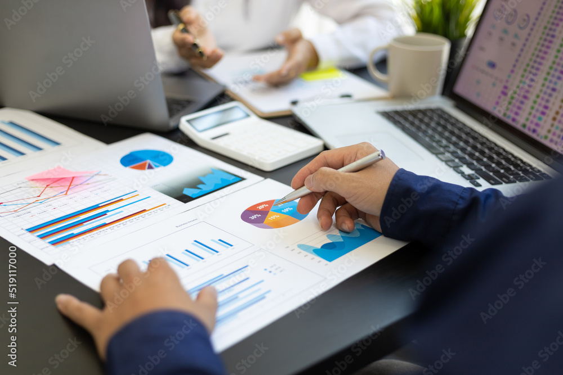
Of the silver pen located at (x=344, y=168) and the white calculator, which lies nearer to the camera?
The silver pen
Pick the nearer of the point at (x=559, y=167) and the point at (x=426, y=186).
The point at (x=426, y=186)
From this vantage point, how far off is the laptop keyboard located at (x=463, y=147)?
76.9 cm
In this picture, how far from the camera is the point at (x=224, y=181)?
70.2 cm
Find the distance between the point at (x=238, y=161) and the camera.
75.5 cm
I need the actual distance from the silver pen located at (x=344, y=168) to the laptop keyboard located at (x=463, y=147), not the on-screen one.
22.1 cm
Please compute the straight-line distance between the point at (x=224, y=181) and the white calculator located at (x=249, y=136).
11.0 cm
